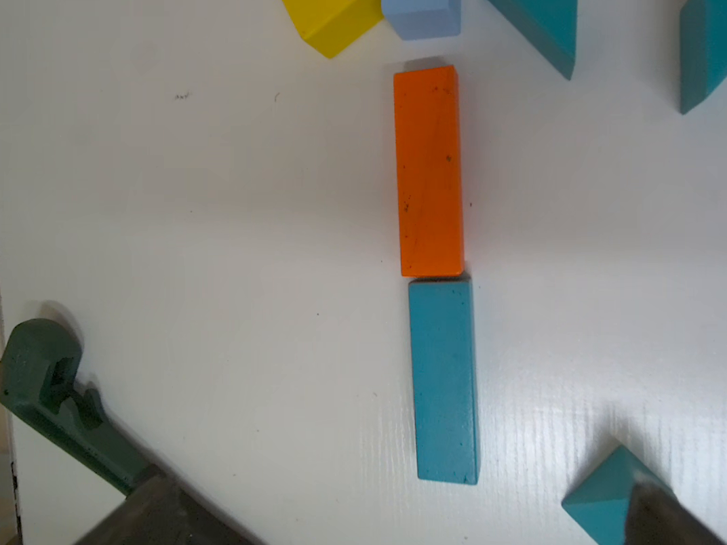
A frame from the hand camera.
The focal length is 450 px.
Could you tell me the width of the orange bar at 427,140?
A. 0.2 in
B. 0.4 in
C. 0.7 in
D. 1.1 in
D.

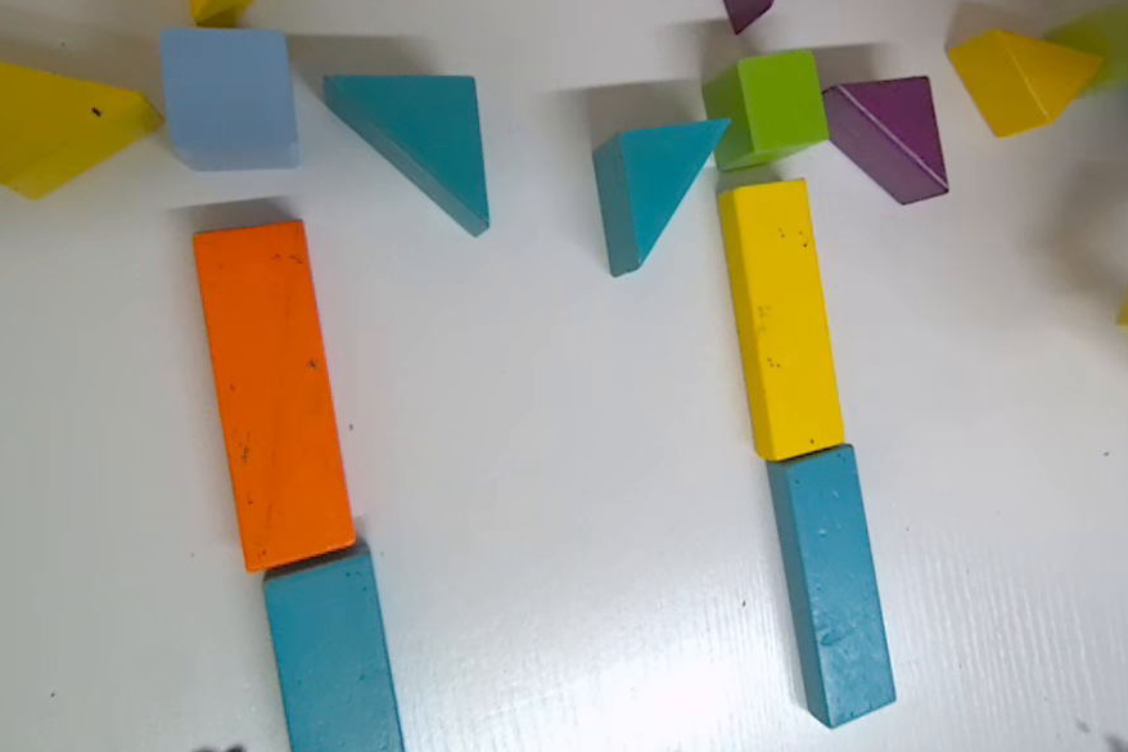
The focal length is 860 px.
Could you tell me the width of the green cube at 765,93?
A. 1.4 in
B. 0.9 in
A.

